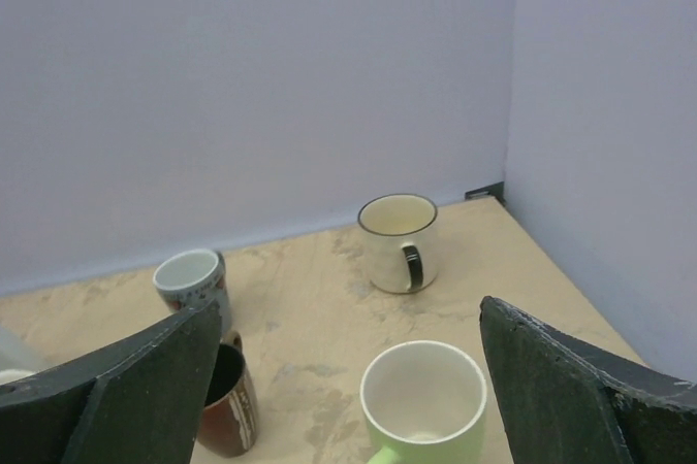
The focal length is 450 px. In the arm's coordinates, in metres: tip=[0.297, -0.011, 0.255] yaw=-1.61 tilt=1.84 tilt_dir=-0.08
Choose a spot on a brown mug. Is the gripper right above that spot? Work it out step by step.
Brown mug: pixel (229, 420)
Going straight down, the gripper lands: below the image
Offset right in the image: about -0.118 m
Offset up in the image: about 0.111 m
Image right, in the arm's axes = (cos(yaw), sin(yaw)) = (cos(-1.61), sin(-1.61)) = (-0.039, -0.999)
Image up, in the arm's axes = (-sin(yaw), cos(yaw)) = (0.999, -0.039)
Move = offset right * image right + offset up * image up = -0.118 * (-0.039, -0.999) + 0.111 * (0.999, -0.039) = (0.115, 0.114) m
Target = tip + move = (0.297, -0.011) + (0.115, 0.114) = (0.412, 0.103) m
Distance to move = sqrt(0.115^2 + 0.114^2) = 0.162 m
Lined up (within 0.02 m)? 0.162 >= 0.02, so no
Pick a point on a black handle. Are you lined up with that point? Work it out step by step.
Black handle: pixel (412, 255)
Going straight down, the gripper lands: below the image
Offset right in the image: about 0.040 m
Offset up in the image: about 0.270 m
Image right, in the arm's axes = (cos(yaw), sin(yaw)) = (cos(-1.61), sin(-1.61)) = (-0.039, -0.999)
Image up, in the arm's axes = (-sin(yaw), cos(yaw)) = (0.999, -0.039)
Move = offset right * image right + offset up * image up = 0.040 * (-0.039, -0.999) + 0.270 * (0.999, -0.039) = (0.268, -0.050) m
Target = tip + move = (0.297, -0.011) + (0.268, -0.050) = (0.565, -0.061) m
Distance to move = sqrt(0.268^2 + (-0.050)^2) = 0.273 m
Lined up (within 0.02 m)? 0.273 >= 0.02, so no
